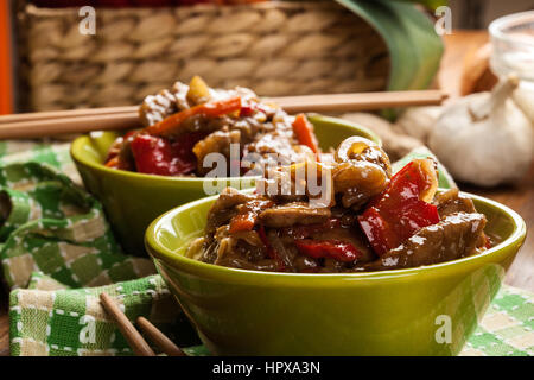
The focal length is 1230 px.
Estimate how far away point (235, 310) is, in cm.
43.3
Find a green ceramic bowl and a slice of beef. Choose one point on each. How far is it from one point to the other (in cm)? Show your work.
Green ceramic bowl: pixel (331, 299), depth ≈ 42.0 cm
Slice of beef: pixel (434, 244), depth ≈ 44.6 cm
Gap in the image plane ≈ 4.3 cm
Depth gap = 44.6 − 42.0 = 2.6 cm
Total distance = √(gap in the image plane² + depth gap²) = √(4.3² + 2.6²) = 5.0 cm
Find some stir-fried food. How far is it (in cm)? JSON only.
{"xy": [342, 217], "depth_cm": 46.7}
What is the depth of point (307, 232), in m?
0.461
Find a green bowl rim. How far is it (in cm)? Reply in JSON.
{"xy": [380, 274], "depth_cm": 42.1}
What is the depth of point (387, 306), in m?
0.426
